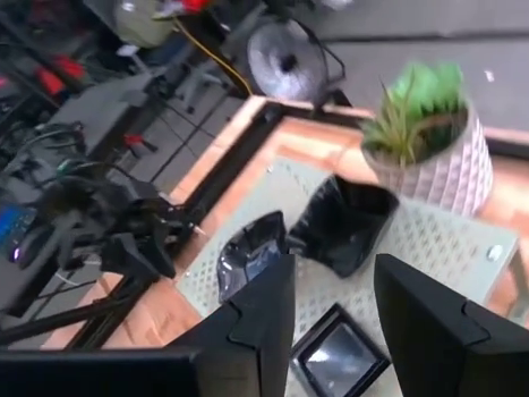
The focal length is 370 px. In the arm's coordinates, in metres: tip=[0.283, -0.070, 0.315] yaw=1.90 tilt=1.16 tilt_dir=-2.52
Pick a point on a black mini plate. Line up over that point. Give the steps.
Black mini plate: pixel (339, 362)
Going straight down, the gripper lands: below the picture
Error right in the picture ≈ -0.092 m
Error up in the picture ≈ 0.031 m
Picture right, in the arm's axes = (cos(yaw), sin(yaw)) = (cos(1.90), sin(1.90)) = (-0.323, 0.946)
Picture up, in the arm's axes = (-sin(yaw), cos(yaw)) = (-0.946, -0.323)
Move = error right × picture right + error up × picture up = -0.092 × (-0.323, 0.946) + 0.031 × (-0.946, -0.323) = (0.000, -0.097) m
Target = tip + move = (0.283, -0.070) + (0.000, -0.097) = (0.283, -0.167) m
Distance to move = √(0.000² + (-0.097)²) = 0.097 m
Lined up before the move (within 0.02 m)? 0.097 ≥ 0.02, so no
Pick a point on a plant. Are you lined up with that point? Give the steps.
Plant: pixel (412, 129)
Going straight down, the gripper lands: below the picture
Error right in the picture ≈ 0.006 m
Error up in the picture ≈ 0.243 m
Picture right, in the arm's axes = (cos(yaw), sin(yaw)) = (cos(1.90), sin(1.90)) = (-0.323, 0.946)
Picture up, in the arm's axes = (-sin(yaw), cos(yaw)) = (-0.946, -0.323)
Move = error right × picture right + error up × picture up = 0.006 × (-0.323, 0.946) + 0.243 × (-0.946, -0.323) = (-0.232, -0.073) m
Target = tip + move = (0.283, -0.070) + (-0.232, -0.073) = (0.051, -0.143) m
Distance to move = √((-0.232)² + (-0.073)²) = 0.243 m
Lined up (within 0.02 m)? 0.243 ≥ 0.02, so no
